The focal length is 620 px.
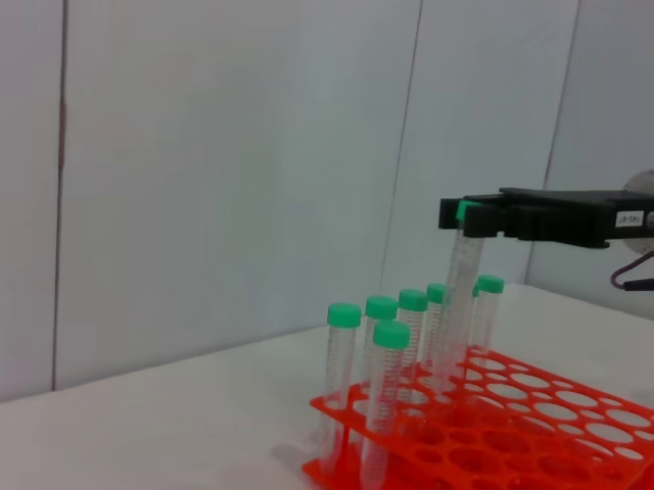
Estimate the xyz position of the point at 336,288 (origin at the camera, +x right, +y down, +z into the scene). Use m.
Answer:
(0.019, 0.047, 0.707)

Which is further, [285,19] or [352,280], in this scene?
[352,280]

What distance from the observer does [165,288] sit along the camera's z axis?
54.9cm

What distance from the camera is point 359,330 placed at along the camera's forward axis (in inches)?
27.64

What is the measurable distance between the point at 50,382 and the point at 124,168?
0.178 m

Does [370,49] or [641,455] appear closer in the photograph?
[641,455]

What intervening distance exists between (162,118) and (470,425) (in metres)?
0.333

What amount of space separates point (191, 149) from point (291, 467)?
0.275 m

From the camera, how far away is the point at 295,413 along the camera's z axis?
49.6cm

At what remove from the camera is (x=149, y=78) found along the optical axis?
1.625 feet

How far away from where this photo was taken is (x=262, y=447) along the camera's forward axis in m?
0.442

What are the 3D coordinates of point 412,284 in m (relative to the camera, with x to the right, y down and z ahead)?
(0.119, 0.048, 0.806)

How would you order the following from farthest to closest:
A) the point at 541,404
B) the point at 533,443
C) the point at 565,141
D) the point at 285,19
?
the point at 565,141
the point at 285,19
the point at 541,404
the point at 533,443

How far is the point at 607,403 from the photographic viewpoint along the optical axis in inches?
17.70

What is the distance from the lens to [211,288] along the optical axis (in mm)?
584

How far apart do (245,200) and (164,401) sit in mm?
199

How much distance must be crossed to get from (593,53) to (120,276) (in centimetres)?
76.9

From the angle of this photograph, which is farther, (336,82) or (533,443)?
(336,82)

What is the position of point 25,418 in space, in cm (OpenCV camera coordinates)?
(-20.9, 12.1, 44.5)

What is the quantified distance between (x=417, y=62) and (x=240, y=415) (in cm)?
44.8

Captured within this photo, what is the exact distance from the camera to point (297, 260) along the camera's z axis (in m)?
0.654

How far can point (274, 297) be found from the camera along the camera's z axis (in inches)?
25.32

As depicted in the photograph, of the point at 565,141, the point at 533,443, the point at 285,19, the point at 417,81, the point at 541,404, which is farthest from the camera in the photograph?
the point at 565,141
